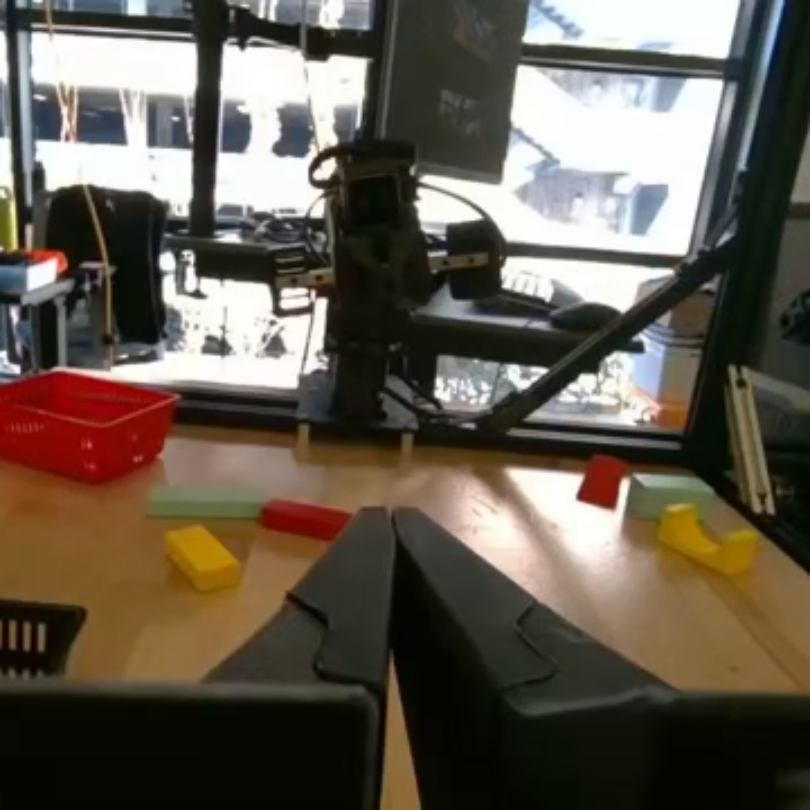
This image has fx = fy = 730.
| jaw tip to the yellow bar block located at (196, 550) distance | 16.0 inches |
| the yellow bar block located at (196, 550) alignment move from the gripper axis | left 3.6 inches, down 8.0 inches |
